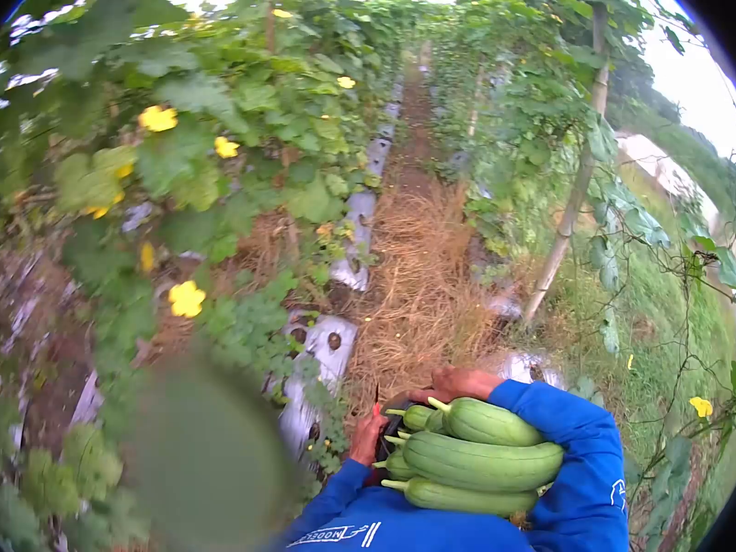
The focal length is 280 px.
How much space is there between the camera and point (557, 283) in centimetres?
163.8

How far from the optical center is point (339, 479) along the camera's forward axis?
0.399 m

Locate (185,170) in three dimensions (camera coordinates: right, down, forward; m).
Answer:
(-0.281, -0.170, 0.351)

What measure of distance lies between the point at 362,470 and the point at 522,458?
11.08 inches

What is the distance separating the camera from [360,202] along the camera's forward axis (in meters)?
2.345

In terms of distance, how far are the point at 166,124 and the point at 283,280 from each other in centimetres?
100.5

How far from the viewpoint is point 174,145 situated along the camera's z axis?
0.327 m

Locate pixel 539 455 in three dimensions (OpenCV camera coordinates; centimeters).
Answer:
(22.0, 21.9, 25.1)

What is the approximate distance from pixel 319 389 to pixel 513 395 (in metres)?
1.073

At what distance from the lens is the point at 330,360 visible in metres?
1.422

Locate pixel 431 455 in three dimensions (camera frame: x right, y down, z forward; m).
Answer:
(0.081, 0.216, 0.286)

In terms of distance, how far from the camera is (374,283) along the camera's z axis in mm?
1908

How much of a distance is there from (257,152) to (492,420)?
1.144m

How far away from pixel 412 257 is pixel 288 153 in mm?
1168

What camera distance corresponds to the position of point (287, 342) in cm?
137.2

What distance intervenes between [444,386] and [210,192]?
22.68 inches

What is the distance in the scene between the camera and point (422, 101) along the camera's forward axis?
679.9 centimetres

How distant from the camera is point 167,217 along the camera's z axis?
533mm
